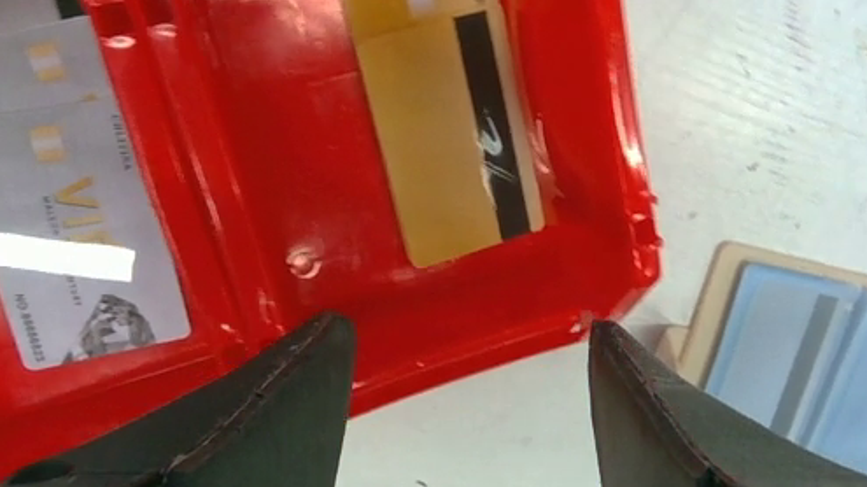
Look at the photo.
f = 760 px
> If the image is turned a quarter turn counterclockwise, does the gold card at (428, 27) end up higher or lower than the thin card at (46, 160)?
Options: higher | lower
higher
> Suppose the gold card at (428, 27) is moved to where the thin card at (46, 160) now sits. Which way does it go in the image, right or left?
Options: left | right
left
